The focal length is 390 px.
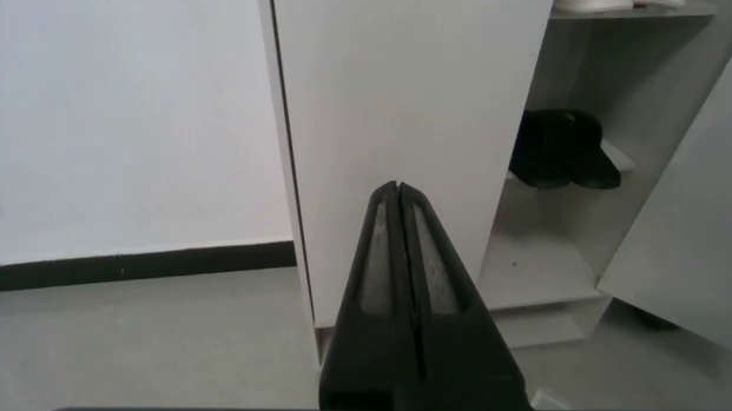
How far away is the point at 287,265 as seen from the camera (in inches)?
34.52

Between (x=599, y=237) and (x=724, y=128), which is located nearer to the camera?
(x=724, y=128)

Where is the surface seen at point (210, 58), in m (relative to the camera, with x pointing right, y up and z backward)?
(-0.245, 0.232, -0.610)

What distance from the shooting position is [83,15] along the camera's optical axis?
555 mm

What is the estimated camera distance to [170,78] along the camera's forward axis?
61.9 centimetres

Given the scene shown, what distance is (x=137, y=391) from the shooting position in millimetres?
674

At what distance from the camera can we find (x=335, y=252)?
1.609ft

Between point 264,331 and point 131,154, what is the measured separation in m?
0.41

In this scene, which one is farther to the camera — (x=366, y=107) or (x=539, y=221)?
(x=539, y=221)

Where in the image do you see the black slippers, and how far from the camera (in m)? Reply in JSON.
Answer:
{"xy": [566, 148], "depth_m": 0.574}

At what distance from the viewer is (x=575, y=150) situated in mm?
571

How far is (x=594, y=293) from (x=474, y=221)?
324 mm

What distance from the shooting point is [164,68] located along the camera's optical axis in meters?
0.61

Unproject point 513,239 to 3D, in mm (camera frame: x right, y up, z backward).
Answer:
(291, -68, -757)

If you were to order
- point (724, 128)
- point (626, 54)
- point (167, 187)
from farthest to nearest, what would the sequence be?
1. point (167, 187)
2. point (626, 54)
3. point (724, 128)

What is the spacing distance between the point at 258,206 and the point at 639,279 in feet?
2.26

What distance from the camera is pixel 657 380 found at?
2.313 ft

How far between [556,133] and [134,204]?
0.77m
